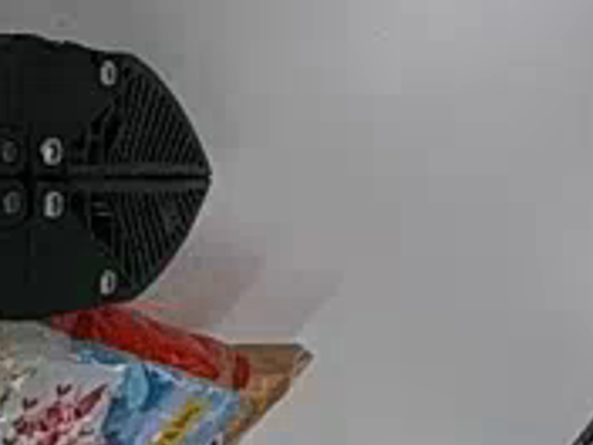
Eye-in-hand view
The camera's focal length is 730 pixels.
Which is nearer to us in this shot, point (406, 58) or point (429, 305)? point (406, 58)
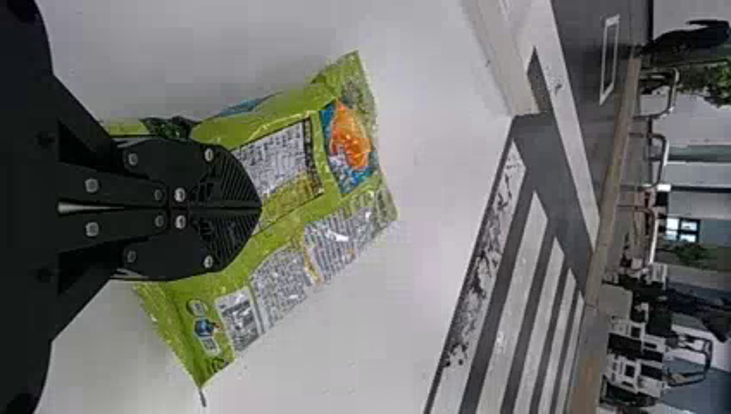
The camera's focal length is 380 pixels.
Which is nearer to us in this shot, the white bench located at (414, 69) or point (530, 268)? the white bench located at (414, 69)
